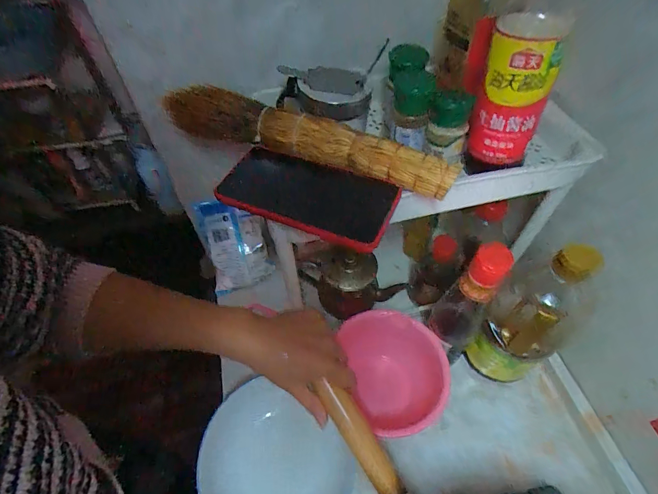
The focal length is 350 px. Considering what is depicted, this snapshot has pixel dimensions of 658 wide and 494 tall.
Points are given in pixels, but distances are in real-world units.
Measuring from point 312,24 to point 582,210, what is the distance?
0.397m

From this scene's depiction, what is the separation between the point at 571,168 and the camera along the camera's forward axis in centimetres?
35.6

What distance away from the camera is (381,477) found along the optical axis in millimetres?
331

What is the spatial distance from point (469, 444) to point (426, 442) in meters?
0.057

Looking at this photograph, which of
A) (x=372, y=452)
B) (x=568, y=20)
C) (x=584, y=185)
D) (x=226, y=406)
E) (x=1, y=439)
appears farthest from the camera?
(x=226, y=406)

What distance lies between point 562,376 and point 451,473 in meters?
0.212

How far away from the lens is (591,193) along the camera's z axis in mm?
420

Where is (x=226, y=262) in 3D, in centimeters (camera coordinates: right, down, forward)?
(-17.3, 2.6, 58.7)

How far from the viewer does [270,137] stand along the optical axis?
1.121ft

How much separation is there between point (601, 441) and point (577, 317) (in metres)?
0.199

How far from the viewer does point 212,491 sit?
1.407 ft

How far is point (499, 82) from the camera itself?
12.44 inches

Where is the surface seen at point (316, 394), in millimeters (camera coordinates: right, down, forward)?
(-12, 145, 343)

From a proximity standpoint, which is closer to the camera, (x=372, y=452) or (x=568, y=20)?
(x=568, y=20)

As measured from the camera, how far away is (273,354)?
1.081ft

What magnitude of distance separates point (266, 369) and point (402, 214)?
20.1 cm

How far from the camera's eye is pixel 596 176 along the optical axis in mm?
405

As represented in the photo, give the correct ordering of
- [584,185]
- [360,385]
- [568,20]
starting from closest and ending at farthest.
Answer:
1. [568,20]
2. [584,185]
3. [360,385]

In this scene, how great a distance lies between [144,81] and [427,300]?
488 mm

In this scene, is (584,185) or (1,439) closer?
(1,439)

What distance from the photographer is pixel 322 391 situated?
34.1cm

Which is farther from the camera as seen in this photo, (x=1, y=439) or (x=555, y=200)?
(x=555, y=200)

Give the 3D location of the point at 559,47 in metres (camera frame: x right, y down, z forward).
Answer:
(0.190, -0.164, 0.288)
